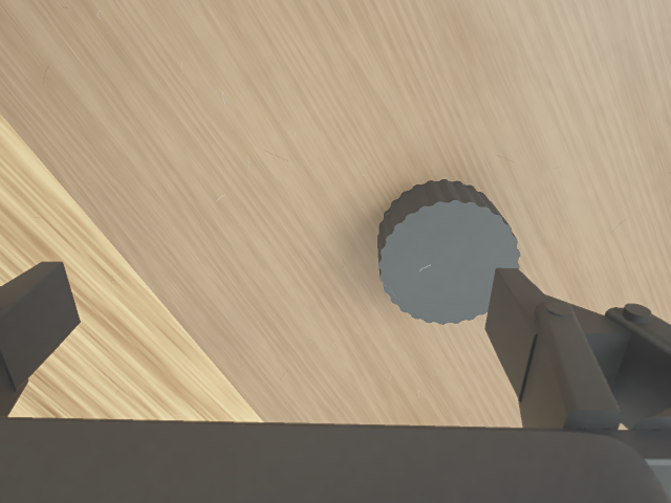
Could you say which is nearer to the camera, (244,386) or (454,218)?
(454,218)

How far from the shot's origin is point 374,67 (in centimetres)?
18.3

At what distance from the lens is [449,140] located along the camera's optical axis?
19.3 centimetres

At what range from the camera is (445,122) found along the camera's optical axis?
0.190m

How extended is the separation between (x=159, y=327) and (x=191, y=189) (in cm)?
8.4

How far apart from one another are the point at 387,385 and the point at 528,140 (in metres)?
0.144

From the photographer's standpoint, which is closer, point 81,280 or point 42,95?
point 42,95

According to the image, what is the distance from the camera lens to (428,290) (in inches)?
7.56

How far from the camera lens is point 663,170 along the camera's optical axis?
0.633ft

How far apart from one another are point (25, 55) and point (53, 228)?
80 mm

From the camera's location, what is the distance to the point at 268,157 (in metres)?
0.201

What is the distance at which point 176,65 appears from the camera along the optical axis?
187 millimetres

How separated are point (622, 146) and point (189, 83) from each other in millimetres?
182

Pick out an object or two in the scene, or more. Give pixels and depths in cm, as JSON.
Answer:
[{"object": "cap", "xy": [444, 252], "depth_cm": 18.4}]

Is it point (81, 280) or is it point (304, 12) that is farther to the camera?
point (81, 280)

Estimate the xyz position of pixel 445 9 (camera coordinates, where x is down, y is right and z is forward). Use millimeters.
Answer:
(-91, 41, 173)

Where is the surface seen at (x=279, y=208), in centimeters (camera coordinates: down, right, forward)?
(-2.0, -2.6, 21.1)

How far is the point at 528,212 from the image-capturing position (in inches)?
8.04
